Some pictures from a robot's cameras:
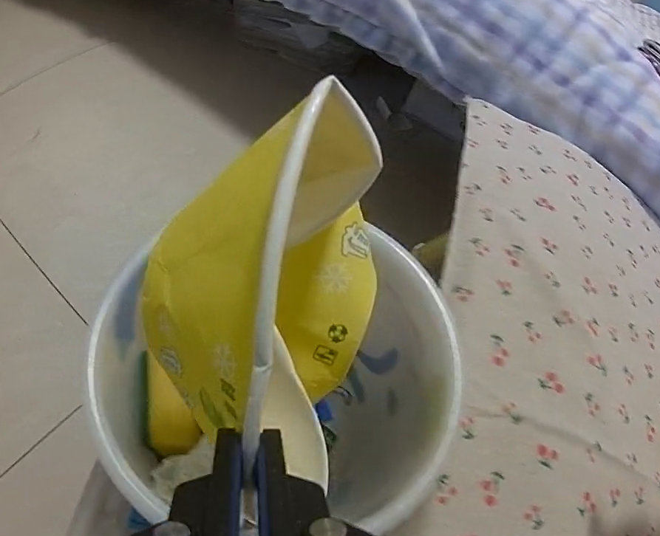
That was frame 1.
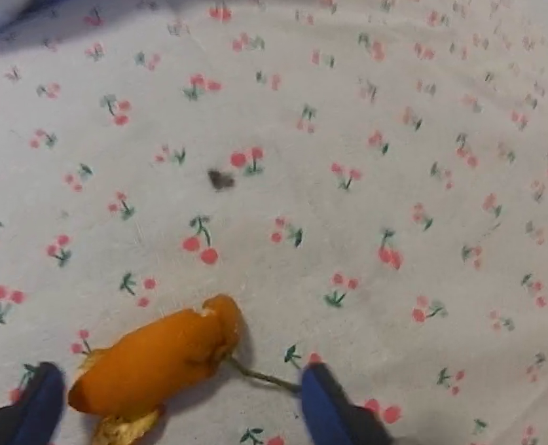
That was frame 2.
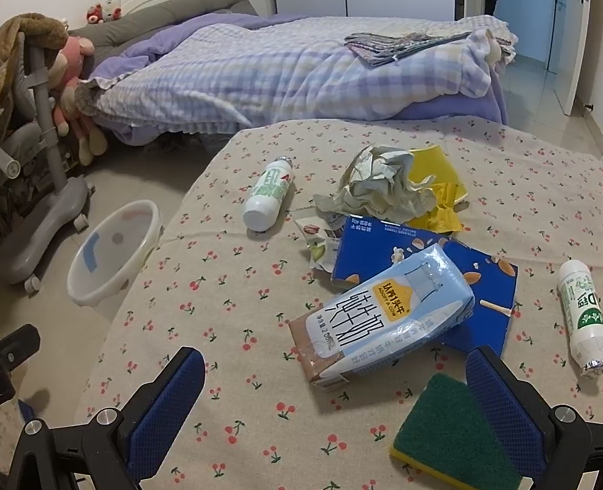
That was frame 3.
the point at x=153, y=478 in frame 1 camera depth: 185 mm
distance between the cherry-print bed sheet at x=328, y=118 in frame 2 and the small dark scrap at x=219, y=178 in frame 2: 64 mm
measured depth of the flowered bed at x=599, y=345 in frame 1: 272 mm
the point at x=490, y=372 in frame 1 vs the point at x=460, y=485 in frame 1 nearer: The point at x=460, y=485 in frame 1
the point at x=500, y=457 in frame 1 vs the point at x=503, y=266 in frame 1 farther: The point at x=503, y=266 in frame 1
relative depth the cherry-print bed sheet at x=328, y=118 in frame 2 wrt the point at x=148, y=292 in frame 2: 50 mm
